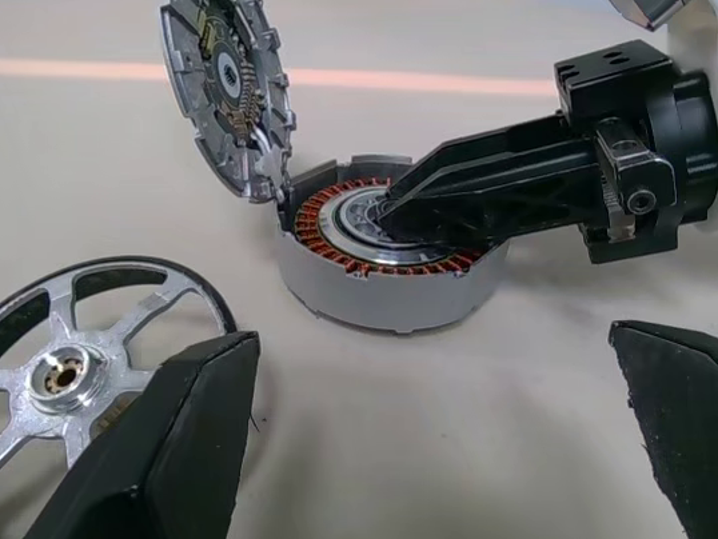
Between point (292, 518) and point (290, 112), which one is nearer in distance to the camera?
point (292, 518)

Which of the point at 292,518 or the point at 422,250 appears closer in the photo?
the point at 292,518

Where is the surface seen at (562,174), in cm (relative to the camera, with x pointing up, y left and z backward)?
(2.8, -6.1, -15.5)

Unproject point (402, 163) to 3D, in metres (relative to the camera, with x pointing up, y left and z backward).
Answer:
(0.044, -0.018, -0.218)

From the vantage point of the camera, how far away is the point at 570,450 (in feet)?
0.466

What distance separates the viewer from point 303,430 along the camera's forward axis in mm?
142

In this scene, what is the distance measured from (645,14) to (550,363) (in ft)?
0.335

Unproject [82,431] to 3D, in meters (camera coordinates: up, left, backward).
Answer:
(-0.034, 0.057, -0.109)

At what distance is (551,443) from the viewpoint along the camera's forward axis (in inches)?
5.65

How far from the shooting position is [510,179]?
15.7cm

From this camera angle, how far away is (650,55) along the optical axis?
15.1 cm

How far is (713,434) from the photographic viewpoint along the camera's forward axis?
71 millimetres

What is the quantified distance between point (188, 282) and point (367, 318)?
5.8cm

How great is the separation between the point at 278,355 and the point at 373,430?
4.0 centimetres

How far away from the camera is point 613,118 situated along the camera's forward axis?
15.0 centimetres

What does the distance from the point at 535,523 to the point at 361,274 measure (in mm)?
82

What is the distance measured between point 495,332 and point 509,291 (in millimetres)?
24

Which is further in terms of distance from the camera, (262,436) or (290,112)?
(290,112)

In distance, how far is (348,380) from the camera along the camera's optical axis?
0.158 metres

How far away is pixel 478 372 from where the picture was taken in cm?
16.3
